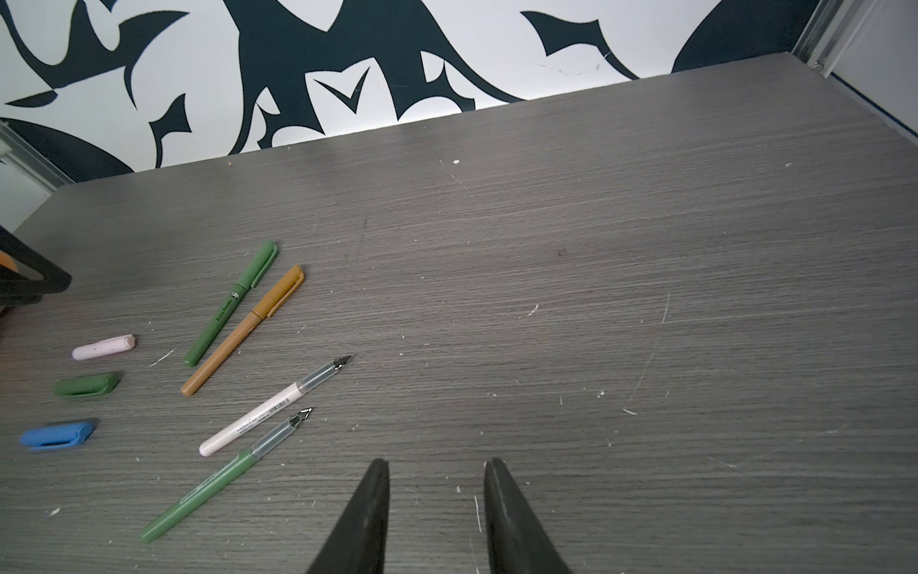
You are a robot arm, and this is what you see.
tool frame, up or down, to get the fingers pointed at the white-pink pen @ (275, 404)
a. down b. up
a
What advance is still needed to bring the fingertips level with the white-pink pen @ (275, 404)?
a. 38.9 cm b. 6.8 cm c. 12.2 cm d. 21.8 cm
c
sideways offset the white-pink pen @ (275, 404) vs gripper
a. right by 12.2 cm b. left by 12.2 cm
b
